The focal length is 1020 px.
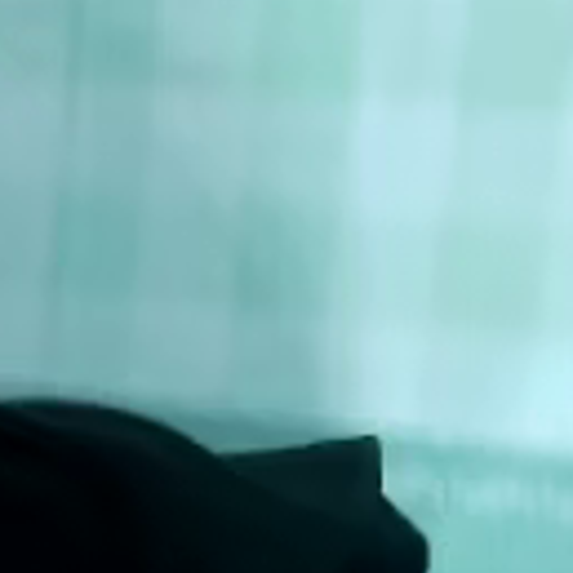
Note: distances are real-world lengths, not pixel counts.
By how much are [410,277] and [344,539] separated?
107 millimetres

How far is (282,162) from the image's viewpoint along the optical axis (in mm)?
412

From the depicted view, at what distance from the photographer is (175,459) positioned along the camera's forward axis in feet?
1.333

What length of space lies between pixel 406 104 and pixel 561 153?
61 millimetres

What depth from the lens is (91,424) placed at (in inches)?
16.24

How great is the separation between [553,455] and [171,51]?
0.219m

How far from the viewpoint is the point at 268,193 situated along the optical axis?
0.413 metres

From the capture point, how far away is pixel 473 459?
0.403 meters

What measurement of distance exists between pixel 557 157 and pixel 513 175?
0.056ft

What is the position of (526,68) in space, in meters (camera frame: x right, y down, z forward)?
(0.090, -0.081, 0.404)

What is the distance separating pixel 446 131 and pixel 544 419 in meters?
0.118

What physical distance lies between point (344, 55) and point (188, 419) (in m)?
0.157

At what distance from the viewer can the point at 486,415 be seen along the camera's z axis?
1.322 ft

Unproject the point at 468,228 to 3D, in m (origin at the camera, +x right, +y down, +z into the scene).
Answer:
(0.070, -0.022, 0.405)

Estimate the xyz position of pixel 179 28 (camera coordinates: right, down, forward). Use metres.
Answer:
(-0.043, -0.102, 0.417)

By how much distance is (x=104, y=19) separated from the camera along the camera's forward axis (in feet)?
1.380

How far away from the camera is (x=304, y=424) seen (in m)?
0.411

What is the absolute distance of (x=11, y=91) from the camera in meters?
0.424
